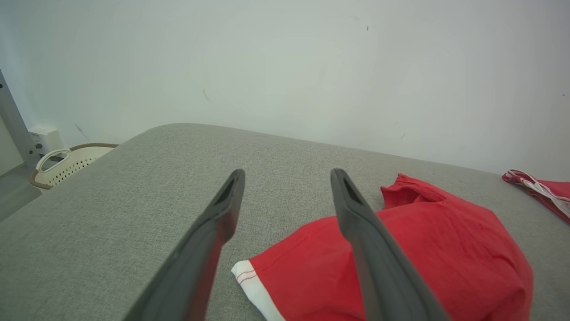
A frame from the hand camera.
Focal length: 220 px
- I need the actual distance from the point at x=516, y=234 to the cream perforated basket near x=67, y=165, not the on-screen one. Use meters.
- ~1.059 m
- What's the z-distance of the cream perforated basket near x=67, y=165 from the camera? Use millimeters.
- It's roughly 652 mm from the lens.
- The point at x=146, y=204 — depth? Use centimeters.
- About 24.3 cm.
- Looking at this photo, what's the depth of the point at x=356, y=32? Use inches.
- It's 19.4 in away.
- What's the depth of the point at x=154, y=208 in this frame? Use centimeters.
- 23.9 cm.
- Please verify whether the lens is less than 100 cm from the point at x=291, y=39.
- Yes.
